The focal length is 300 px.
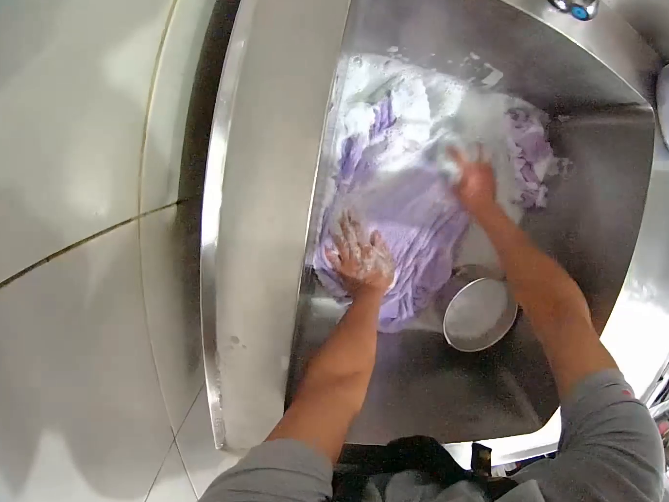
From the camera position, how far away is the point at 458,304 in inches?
20.89

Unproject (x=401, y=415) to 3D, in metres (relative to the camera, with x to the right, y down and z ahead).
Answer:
(0.100, 0.249, 0.400)

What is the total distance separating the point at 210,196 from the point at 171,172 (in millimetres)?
64

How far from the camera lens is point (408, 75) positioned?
456mm

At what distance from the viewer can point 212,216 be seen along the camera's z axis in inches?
9.08

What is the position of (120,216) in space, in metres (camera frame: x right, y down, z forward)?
(-0.164, -0.027, 0.187)

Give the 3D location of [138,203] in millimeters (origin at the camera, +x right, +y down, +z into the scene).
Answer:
(-159, -38, 205)

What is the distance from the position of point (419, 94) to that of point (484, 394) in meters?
0.54

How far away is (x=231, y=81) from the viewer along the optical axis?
0.647 feet

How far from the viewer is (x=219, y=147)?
213mm

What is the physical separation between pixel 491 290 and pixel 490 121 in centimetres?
31.6

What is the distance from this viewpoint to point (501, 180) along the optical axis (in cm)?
50.6

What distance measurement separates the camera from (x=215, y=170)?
219 millimetres

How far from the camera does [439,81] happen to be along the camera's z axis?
1.504 ft

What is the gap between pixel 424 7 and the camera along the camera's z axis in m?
0.37

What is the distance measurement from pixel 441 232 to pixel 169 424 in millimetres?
548
